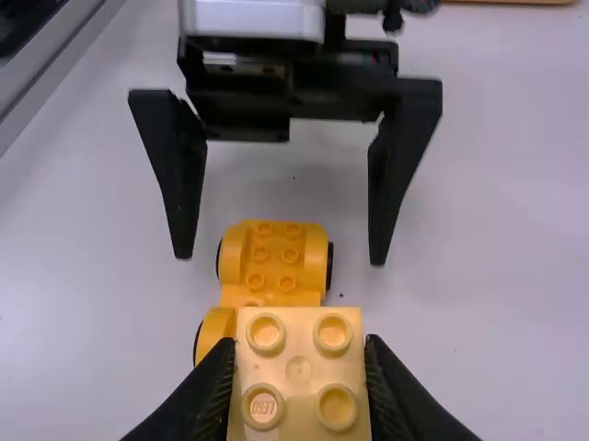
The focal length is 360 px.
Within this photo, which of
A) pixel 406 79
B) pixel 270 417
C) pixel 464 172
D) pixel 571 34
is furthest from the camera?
pixel 571 34

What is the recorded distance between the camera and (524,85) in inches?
11.72

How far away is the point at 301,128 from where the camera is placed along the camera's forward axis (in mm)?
278

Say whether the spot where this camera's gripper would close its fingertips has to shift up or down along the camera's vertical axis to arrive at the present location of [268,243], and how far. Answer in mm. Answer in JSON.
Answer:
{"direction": "up", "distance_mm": 25}

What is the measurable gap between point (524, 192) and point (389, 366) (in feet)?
0.710

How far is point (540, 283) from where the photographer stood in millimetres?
202

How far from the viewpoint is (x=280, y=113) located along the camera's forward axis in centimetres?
18.0

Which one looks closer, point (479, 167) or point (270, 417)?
point (270, 417)

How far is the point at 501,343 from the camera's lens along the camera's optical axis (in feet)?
0.607

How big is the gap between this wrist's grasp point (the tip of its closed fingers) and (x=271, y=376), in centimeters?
1.1

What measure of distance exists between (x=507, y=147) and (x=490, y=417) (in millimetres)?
185

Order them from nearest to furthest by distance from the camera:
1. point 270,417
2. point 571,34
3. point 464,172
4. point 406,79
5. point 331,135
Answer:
point 270,417, point 406,79, point 464,172, point 331,135, point 571,34

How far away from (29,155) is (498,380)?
342 mm

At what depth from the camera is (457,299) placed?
198 millimetres

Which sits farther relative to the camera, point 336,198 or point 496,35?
point 496,35

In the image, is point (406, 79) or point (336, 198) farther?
point (336, 198)

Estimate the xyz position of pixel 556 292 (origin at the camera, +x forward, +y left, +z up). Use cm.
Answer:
(19.9, -14.5, -3.8)

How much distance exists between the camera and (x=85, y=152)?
27.2 cm

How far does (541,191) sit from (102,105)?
1.124 feet

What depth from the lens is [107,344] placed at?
19.2 centimetres

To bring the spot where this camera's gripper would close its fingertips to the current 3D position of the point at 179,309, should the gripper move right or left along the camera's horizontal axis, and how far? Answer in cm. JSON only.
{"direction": "left", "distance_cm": 6.5}

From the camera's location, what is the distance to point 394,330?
19.1 cm

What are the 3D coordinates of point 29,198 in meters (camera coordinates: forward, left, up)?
(0.249, 0.185, 0.018)

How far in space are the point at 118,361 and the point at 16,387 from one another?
5.1cm

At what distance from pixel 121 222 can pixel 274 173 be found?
107mm

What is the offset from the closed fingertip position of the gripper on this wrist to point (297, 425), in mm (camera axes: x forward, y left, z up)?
(-13, 0, -11)

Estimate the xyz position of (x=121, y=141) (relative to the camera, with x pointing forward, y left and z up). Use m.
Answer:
(0.278, 0.135, 0.065)
